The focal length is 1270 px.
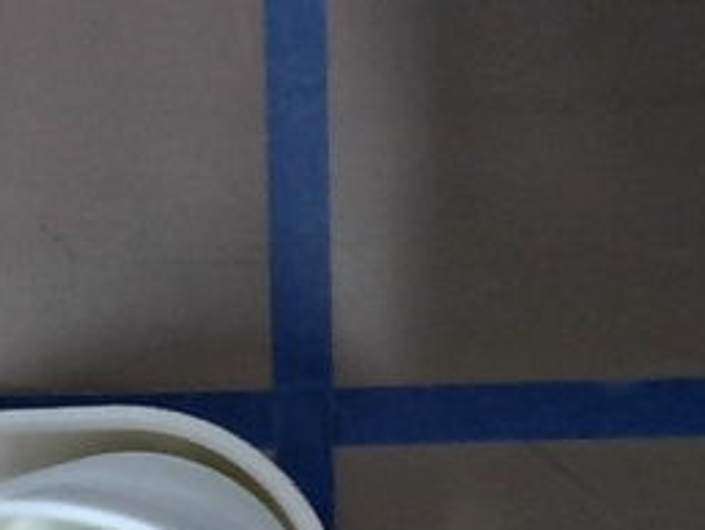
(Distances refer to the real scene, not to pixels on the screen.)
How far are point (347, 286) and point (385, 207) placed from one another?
1.4 cm

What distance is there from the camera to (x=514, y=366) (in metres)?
0.211

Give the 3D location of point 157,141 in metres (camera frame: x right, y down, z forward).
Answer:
(-0.031, -0.020, 0.208)

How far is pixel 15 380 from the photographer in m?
0.210

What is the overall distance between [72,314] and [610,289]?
0.290 feet

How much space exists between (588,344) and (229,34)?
77 millimetres

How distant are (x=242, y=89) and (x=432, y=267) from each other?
42 mm

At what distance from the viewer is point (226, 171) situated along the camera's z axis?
209 millimetres

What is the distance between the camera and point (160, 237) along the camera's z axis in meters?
0.209

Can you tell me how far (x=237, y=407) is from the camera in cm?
21.1

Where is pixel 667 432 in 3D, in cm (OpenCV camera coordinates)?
(5.3, 2.8, 21.2)

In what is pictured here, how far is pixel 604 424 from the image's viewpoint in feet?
0.694

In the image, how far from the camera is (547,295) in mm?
210

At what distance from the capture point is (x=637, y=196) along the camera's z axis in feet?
0.689

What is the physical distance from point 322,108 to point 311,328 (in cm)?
3.5

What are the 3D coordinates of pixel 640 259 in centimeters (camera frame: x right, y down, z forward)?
(4.7, -0.1, 21.0)

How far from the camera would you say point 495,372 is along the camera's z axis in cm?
21.1

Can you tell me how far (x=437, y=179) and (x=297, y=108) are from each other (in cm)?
2.5
